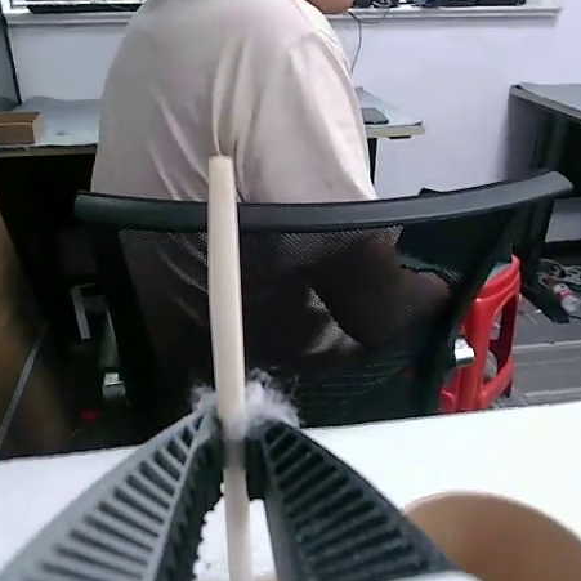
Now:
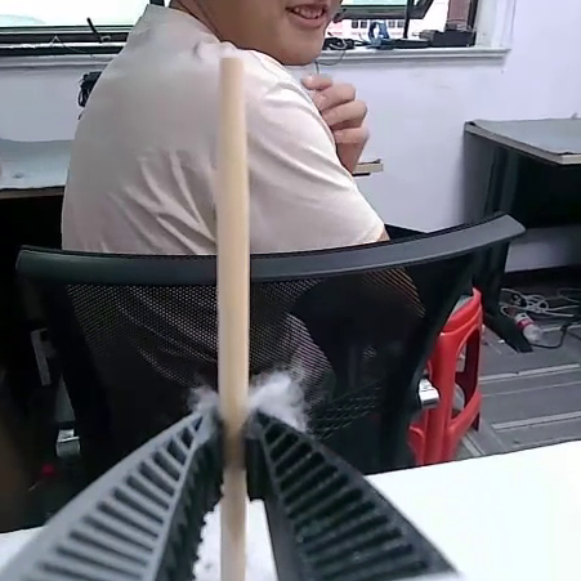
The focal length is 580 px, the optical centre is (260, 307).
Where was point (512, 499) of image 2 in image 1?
[540, 446]
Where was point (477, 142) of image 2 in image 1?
[523, 106]
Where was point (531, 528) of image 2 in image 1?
[558, 473]
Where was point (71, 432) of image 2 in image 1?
[116, 376]
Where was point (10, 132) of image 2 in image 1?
[53, 89]
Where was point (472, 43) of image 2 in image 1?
[522, 1]
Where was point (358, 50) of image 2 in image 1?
[403, 9]
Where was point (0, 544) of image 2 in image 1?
[56, 465]
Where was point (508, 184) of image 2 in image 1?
[553, 150]
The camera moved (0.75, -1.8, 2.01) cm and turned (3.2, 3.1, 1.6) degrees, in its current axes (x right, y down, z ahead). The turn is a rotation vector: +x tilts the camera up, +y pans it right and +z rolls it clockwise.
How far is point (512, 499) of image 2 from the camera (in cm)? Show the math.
In image 1: (540, 446)
Lens distortion: small
Without the rotation = (540, 446) rotated by (-3.2, -3.1, -1.6) degrees = (510, 469)
Shift in y = 469 − 499 = -30 px
Pixels from centre = 469 − 307 = 162 px
Depth = (focal length × move down − pixels from centre × move ahead) ÷ shift = (580 × (-1.8) − 162 × 2.01) ÷ (-30) = (-1044 − 325.62) ÷ (-30) = -1369.62 ÷ (-30) = 45.7 cm
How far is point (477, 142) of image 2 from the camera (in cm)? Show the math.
In image 1: (523, 106)
Lens distortion: small
Without the rotation = (523, 106) rotated by (-3.2, -3.1, -1.6) degrees = (477, 139)
Shift in y = 139 − 142 = -3 px, too small to triangulate
Estimated depth ≈ 222.0 cm
